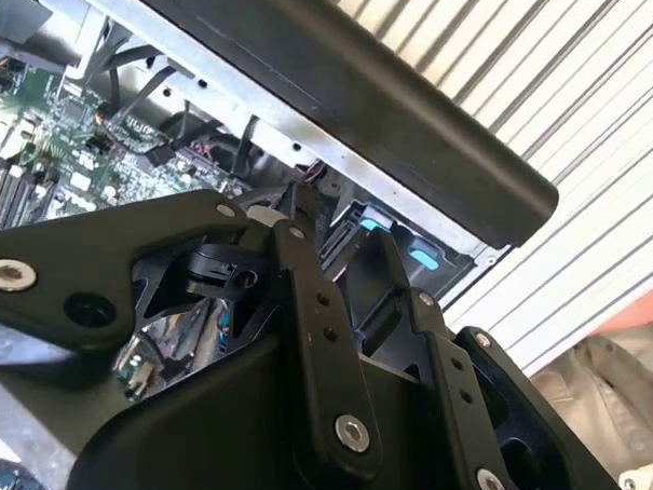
> What's the z-distance of the spot at pixel (192, 208) from the camera, in inches? Just the number.
4.0
> Of the two, the spot at pixel (460, 240) and the spot at pixel (626, 320), which is closest to the camera?
spot at pixel (460, 240)
> Of the spot at pixel (218, 216) and the spot at pixel (299, 481), which sits deeper in the scene?
spot at pixel (218, 216)
> Given the spot at pixel (425, 241) and the spot at pixel (602, 14), return the one closer to the camera.
spot at pixel (425, 241)
